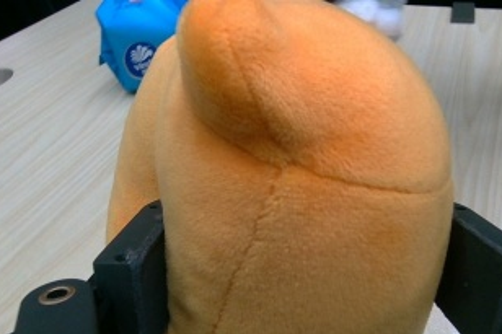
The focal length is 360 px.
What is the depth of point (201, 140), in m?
0.061
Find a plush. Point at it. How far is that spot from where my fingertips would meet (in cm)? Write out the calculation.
Where the fingertips would meet: at (300, 219), depth ≈ 11.4 cm
Plush: at (286, 150), depth ≈ 5.7 cm
Ahead = object depth − fingertip depth = 5.7 − 11.4 = -5.7 cm
Right of the fingertips ≈ -0.7 cm
Down from the fingertips ≈ -1.5 cm
Distance = √(ahead² + right² + down²) = √((-5.7)² + (-0.7)² + (-1.5)²) = 5.9 cm
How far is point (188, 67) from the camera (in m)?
0.057
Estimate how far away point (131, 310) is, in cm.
6.4
